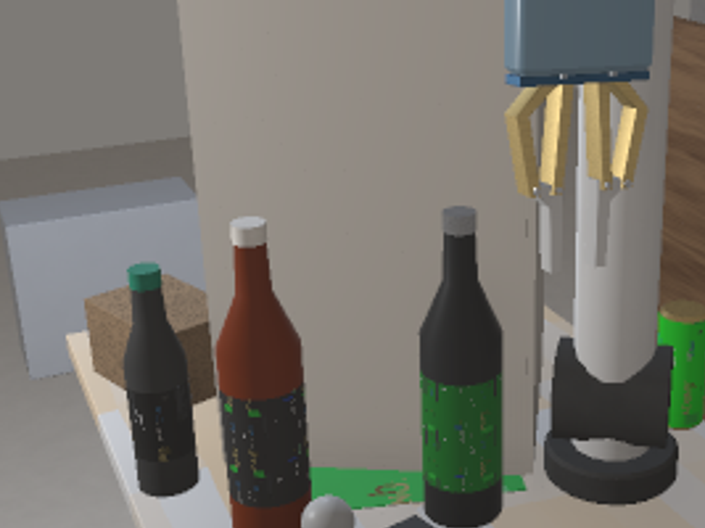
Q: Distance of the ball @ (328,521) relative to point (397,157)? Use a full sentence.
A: The 3D distance between point (397,157) and the ball @ (328,521) comes to 0.334 metres.
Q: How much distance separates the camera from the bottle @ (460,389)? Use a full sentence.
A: The bottle @ (460,389) lies at roughly 1.045 metres from the camera.
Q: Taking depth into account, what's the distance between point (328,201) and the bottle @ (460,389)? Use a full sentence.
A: From point (328,201) to the bottle @ (460,389) it is 0.216 metres.
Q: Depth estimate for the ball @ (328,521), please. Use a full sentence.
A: In this image, the depth of the ball @ (328,521) is roughly 1.059 metres.
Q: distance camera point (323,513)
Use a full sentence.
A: The scene depth at point (323,513) is 1.062 metres.
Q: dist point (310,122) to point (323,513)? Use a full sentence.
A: The segment joining point (310,122) and point (323,513) has a length of 0.353 metres.
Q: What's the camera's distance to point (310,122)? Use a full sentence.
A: From the lens, point (310,122) is about 1.084 metres away.
